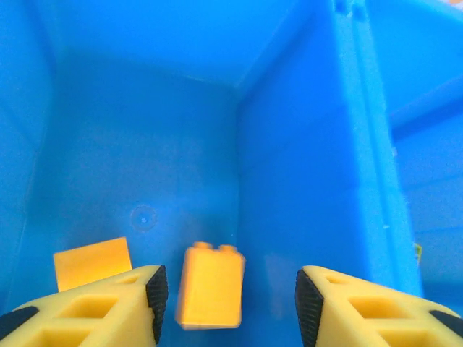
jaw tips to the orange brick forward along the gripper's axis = 0.036 m
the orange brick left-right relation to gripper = Left
